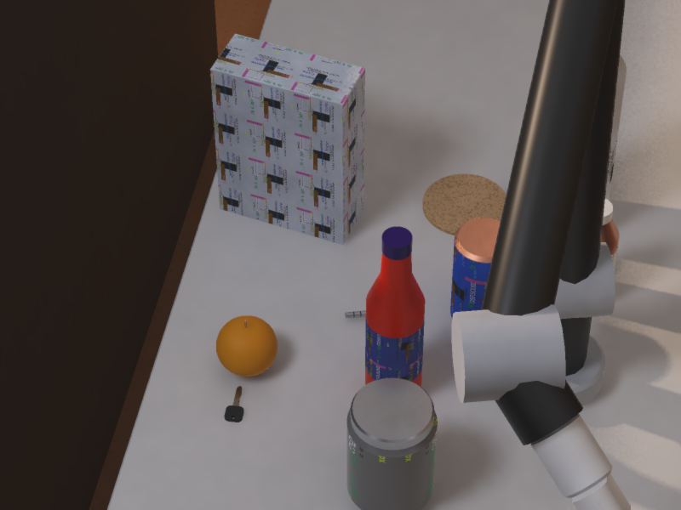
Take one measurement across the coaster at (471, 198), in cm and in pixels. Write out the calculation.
Actual size ≈ 9.8 cm
Edge pixels: (425, 213), (501, 189)
Apparent size = sqrt((501 - 425)^2 + (213 - 189)^2) = 80 px
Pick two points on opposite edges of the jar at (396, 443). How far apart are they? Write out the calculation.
Actual size ≈ 8.7 cm
Edge pixels: (346, 443), (436, 443)
Apparent size = 436 - 346 = 90 px
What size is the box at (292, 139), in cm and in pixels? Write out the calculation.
Actual size ≈ 16.6 cm
Edge pixels: (216, 138), (364, 140)
Apparent size = sqrt((364 - 216)^2 + (140 - 138)^2) = 148 px
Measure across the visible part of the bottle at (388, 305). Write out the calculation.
Actual size ≈ 5.8 cm
Edge pixels: (366, 305), (424, 306)
Apparent size = sqrt((424 - 366)^2 + (306 - 305)^2) = 58 px
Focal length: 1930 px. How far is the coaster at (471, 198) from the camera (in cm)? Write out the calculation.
Depth = focal length * actual size / apparent size = 1930 * 9.8 / 80 = 236.4 cm
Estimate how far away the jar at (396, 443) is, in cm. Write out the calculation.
Depth = focal length * actual size / apparent size = 1930 * 8.7 / 90 = 186.6 cm
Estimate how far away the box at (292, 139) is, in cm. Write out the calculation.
Depth = focal length * actual size / apparent size = 1930 * 16.6 / 148 = 216.5 cm
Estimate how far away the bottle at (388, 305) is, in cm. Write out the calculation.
Depth = focal length * actual size / apparent size = 1930 * 5.8 / 58 = 193.0 cm
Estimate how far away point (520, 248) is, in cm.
157.3
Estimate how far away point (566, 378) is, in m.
2.019
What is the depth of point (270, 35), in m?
2.459
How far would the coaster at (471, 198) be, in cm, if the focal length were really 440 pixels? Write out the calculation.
Depth = focal length * actual size / apparent size = 440 * 9.8 / 80 = 53.9 cm
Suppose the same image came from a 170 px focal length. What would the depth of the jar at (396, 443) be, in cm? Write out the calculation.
Depth = focal length * actual size / apparent size = 170 * 8.7 / 90 = 16.4 cm
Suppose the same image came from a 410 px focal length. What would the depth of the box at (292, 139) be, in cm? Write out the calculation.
Depth = focal length * actual size / apparent size = 410 * 16.6 / 148 = 46.0 cm
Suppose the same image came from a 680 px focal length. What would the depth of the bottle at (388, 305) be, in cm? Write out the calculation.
Depth = focal length * actual size / apparent size = 680 * 5.8 / 58 = 68.0 cm
